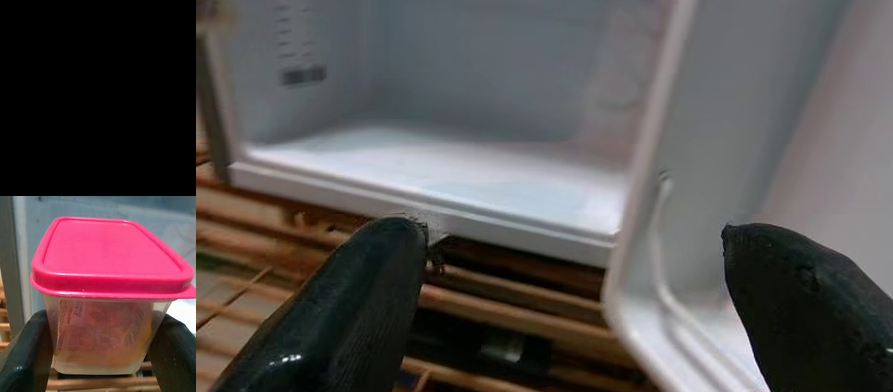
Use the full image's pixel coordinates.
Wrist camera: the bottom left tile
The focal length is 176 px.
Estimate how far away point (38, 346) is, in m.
0.065
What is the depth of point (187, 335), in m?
0.068
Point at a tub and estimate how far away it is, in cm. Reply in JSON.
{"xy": [106, 299], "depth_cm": 6.2}
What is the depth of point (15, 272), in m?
0.212
